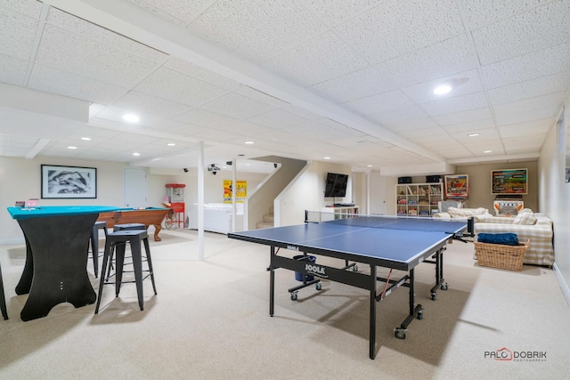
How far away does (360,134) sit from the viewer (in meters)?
4.28

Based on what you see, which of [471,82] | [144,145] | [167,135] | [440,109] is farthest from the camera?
[144,145]

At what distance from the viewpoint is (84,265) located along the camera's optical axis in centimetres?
286

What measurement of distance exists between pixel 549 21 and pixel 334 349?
247cm

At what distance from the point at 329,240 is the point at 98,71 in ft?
7.60

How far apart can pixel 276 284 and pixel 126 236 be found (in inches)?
69.9

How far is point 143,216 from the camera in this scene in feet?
20.3

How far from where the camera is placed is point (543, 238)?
4168 millimetres

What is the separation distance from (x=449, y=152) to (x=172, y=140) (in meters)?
6.24

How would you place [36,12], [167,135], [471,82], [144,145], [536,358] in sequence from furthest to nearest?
[144,145] > [167,135] > [471,82] > [536,358] > [36,12]

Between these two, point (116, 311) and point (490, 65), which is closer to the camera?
point (490, 65)

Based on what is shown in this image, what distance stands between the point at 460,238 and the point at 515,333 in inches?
38.0

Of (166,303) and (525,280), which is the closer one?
(166,303)

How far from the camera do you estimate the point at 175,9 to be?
152cm

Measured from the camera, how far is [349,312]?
104 inches

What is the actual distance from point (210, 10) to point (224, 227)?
6.43 metres

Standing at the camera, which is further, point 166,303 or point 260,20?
point 166,303

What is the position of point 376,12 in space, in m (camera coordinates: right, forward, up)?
(0.51, 1.53, 0.99)

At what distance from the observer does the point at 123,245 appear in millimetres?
2824

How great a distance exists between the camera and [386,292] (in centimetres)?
207

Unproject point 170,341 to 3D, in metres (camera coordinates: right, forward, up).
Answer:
(-0.88, 2.12, -1.16)

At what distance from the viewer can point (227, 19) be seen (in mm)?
1600

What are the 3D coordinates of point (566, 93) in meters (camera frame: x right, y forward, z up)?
(2.77, 2.71, 0.95)
